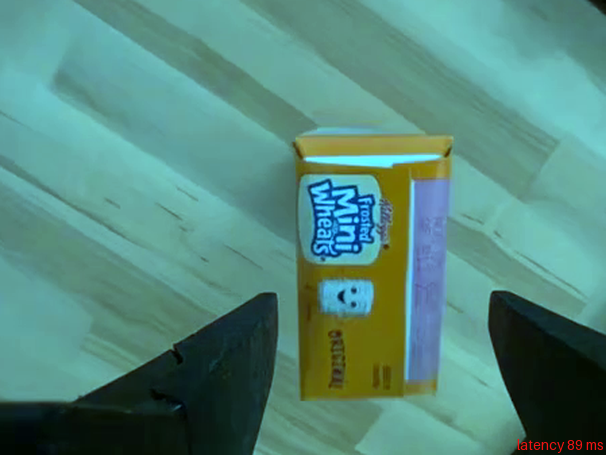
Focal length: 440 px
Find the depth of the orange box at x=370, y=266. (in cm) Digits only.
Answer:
11.0
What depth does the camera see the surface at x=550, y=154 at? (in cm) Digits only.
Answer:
22.5
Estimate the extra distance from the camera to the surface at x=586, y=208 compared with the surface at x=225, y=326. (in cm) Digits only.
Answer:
14.3
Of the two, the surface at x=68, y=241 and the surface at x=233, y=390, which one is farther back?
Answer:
surface at x=68, y=241
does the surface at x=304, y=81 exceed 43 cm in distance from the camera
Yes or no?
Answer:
no
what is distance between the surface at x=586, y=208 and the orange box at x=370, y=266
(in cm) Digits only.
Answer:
18.6
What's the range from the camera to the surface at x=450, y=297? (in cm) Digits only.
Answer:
24.5
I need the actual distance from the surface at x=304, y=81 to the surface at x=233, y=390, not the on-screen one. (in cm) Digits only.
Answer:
17.8
